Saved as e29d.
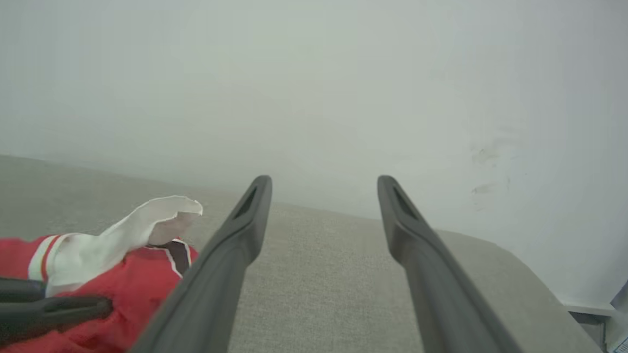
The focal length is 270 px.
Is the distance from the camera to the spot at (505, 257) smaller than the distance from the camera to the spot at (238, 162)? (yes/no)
yes

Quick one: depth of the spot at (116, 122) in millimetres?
about 629 mm

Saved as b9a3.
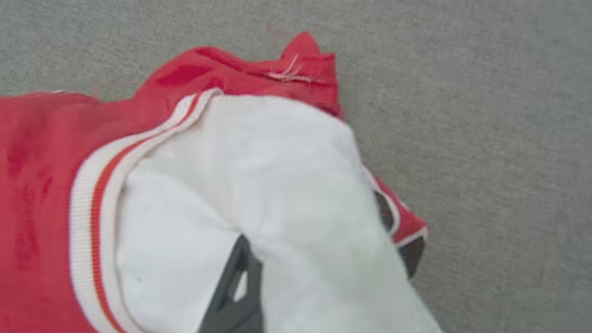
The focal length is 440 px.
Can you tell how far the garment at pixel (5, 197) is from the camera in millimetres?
about 130 mm

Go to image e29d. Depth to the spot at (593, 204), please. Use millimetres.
about 597 mm

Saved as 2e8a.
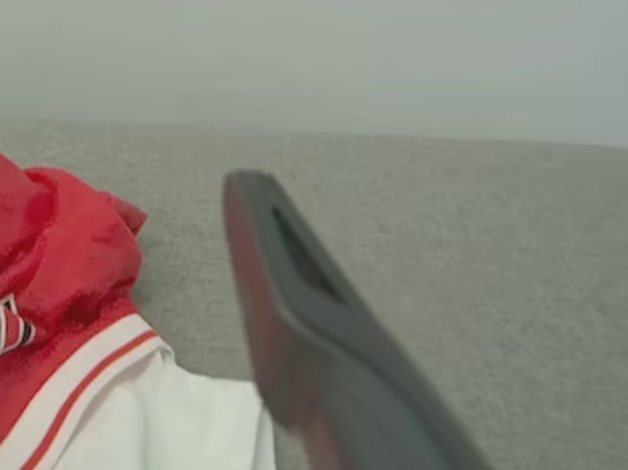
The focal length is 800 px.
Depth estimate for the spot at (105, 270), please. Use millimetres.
about 292 mm

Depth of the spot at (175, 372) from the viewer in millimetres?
about 291 mm

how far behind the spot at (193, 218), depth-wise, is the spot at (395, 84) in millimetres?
about 285 mm

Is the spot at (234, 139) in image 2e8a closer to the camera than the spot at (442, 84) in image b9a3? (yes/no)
no

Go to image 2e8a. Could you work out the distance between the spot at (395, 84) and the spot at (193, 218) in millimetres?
about 328 mm

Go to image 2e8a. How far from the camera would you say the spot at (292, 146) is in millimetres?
about 460 mm

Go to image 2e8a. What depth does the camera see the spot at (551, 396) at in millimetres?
about 335 mm

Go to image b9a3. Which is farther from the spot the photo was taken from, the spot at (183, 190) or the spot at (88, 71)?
the spot at (88, 71)

